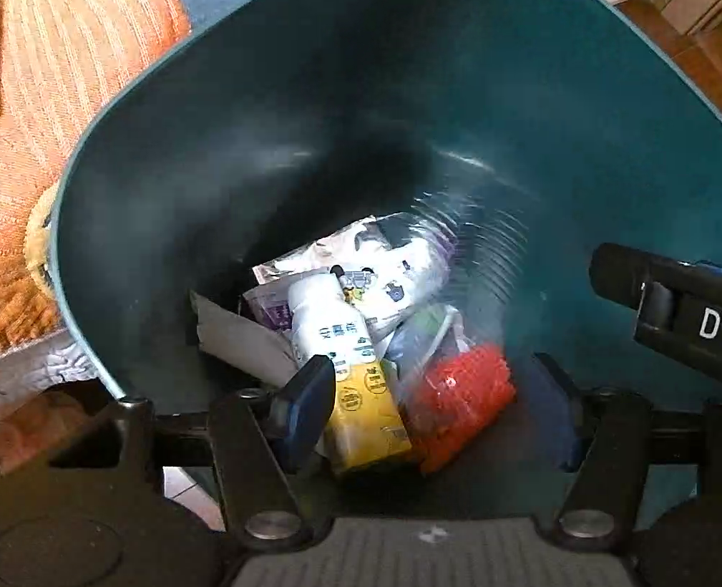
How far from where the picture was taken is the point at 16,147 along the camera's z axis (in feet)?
0.668

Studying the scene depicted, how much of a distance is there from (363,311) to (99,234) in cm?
23.9

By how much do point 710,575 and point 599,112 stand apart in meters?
0.227

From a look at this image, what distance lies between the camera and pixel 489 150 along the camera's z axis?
0.308 m

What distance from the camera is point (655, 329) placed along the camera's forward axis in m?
0.105

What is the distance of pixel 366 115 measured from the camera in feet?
0.935

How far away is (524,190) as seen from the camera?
0.313m

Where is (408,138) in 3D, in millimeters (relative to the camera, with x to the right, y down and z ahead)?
(28, -96, 322)

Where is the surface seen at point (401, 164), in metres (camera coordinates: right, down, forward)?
(0.026, -0.085, 0.349)

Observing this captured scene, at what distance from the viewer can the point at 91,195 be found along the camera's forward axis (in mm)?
150

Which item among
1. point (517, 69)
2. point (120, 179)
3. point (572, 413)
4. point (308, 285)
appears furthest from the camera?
point (308, 285)

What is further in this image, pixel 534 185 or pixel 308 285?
pixel 308 285

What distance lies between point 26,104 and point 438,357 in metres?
0.312

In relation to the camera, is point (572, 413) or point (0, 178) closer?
point (572, 413)

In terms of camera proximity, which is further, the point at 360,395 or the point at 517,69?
the point at 360,395

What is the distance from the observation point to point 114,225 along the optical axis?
167 millimetres

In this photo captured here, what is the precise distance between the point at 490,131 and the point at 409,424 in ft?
0.672

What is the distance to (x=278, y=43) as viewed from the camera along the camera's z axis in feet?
0.620

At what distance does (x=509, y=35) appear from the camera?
0.734 ft

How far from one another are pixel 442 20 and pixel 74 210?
7.20 inches

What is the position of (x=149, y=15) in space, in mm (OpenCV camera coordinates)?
(-107, -129, 220)

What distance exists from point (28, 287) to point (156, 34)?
0.448ft

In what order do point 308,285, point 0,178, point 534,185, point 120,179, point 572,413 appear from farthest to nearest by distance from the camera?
point 308,285 > point 534,185 > point 0,178 > point 120,179 > point 572,413
